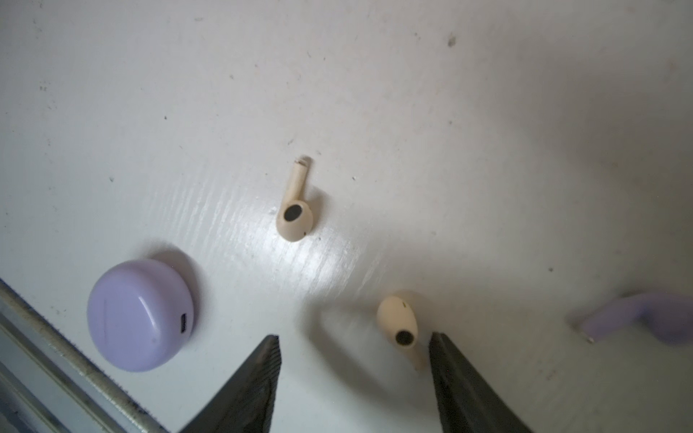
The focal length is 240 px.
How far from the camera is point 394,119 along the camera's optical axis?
0.315ft

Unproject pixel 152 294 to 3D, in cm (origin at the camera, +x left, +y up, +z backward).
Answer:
(9.0, -3.5, -10.7)

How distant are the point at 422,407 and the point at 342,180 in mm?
95

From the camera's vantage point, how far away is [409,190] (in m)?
0.10

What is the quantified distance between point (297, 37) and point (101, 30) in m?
0.11

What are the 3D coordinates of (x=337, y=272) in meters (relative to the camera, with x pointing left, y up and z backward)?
(0.008, -0.025, -0.106)

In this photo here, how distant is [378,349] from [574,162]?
0.10 metres

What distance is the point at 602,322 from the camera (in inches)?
3.24

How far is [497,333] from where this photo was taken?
93mm

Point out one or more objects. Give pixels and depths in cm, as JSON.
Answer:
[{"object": "cream earbud", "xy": [397, 322], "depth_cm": 9.3}]

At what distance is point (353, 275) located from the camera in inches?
4.11

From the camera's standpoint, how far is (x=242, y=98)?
109 millimetres

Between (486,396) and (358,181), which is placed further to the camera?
(358,181)

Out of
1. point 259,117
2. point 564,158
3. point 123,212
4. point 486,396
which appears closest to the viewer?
point 486,396

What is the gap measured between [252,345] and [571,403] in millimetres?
132

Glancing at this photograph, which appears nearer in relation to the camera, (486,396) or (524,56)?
(486,396)

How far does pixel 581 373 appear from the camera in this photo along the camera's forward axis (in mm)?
88

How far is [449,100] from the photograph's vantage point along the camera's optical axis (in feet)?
0.30
